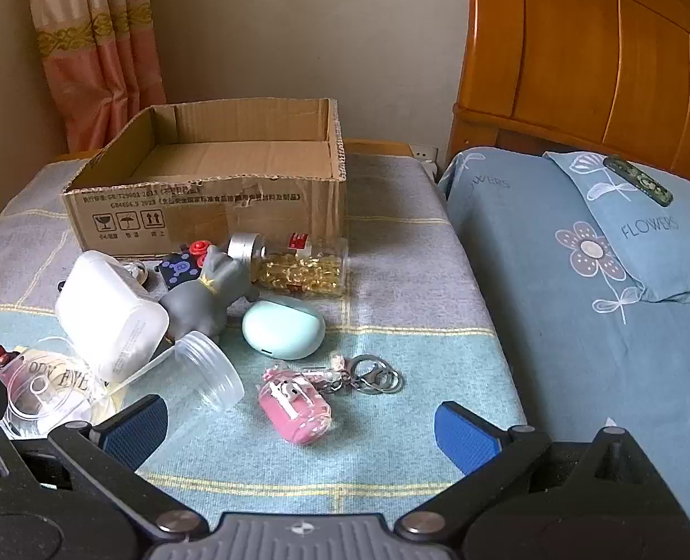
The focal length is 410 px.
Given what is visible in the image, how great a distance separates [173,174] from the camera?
0.453m

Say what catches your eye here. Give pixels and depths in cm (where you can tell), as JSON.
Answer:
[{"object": "pink keychain case", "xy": [297, 413], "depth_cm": 22.9}, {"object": "empty cardboard box", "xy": [211, 201], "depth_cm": 32.3}, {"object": "mint case", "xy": [283, 327], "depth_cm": 28.2}, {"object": "clear jar", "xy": [205, 368]}, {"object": "grey figurine", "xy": [205, 299], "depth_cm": 27.0}, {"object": "white plastic container", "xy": [110, 318], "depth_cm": 23.3}]

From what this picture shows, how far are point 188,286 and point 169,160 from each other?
283mm

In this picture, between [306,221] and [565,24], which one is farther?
[565,24]

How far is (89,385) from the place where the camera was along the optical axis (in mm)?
249

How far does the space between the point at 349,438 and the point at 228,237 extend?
0.199 meters

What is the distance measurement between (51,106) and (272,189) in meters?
0.746

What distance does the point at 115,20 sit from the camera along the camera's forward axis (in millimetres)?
612

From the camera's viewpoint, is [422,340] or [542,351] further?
[542,351]

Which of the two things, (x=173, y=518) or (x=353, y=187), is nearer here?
(x=173, y=518)

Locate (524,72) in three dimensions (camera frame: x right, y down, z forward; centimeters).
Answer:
(39.0, -44.2, 74.9)

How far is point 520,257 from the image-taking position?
0.584 metres

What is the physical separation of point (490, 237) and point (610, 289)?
0.212 metres

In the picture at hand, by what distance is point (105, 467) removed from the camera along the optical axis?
6.3 cm

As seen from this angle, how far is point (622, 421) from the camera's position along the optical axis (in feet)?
1.242

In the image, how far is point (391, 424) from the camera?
0.834 ft

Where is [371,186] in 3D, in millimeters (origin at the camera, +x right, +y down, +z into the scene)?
(32, -110, 481)

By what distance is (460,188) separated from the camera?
827mm
